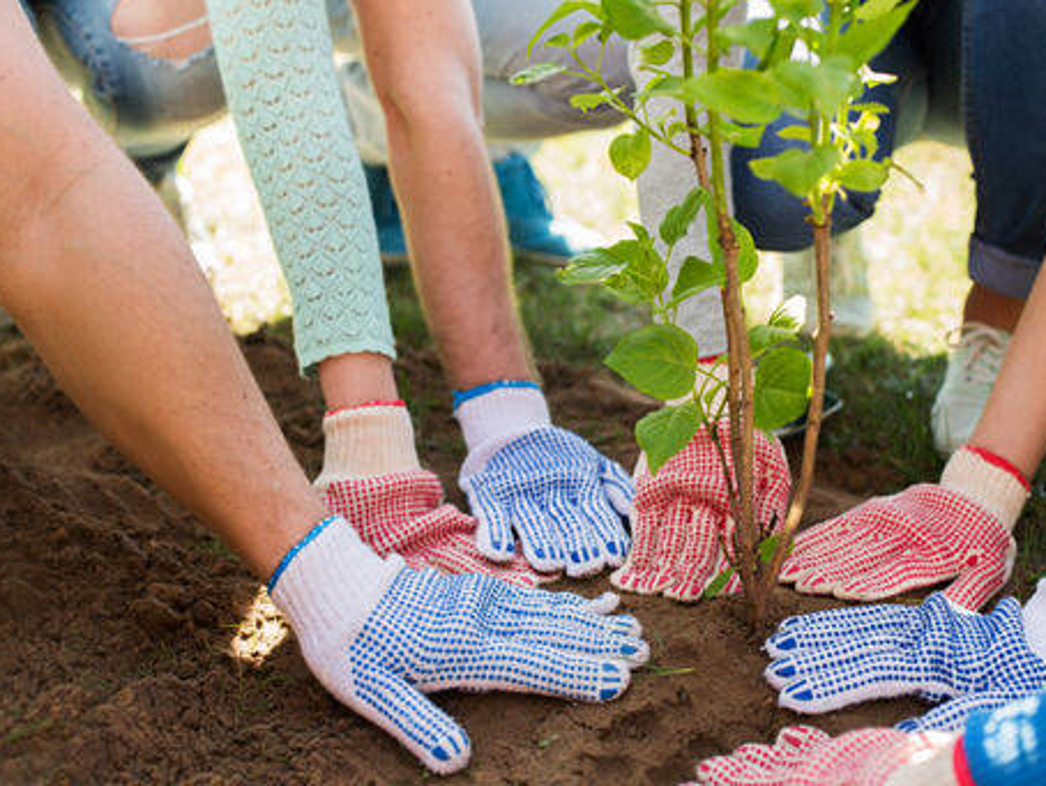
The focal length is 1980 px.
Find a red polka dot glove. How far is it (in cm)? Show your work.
Location: (920, 538)
Endpoints: (782, 579), (1028, 496)
Apparent span = √((1028 - 782)² + (579 - 496)²) = 260 px
True span ≈ 17.4 cm
Depth = focal length × true span / apparent span = 1980 × 17.4 / 260 = 132.5 cm
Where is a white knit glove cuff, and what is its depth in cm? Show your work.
Location: (330, 591)
Endpoints: (314, 671), (344, 522)
Apparent span = √((344 - 314)² + (671 - 522)²) = 152 px
True span ≈ 9.2 cm
Depth = focal length × true span / apparent span = 1980 × 9.2 / 152 = 119.8 cm
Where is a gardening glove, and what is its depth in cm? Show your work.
Location: (441, 637)
Endpoints: (275, 600), (630, 674)
Apparent span = √((630 - 275)² + (674 - 600)²) = 363 px
True span ≈ 21.8 cm
Depth = focal length × true span / apparent span = 1980 × 21.8 / 363 = 118.9 cm
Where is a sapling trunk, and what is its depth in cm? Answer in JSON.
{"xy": [731, 277], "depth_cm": 115.2}
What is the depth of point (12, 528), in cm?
132.1
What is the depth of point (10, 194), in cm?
112.8
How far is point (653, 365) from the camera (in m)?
1.143
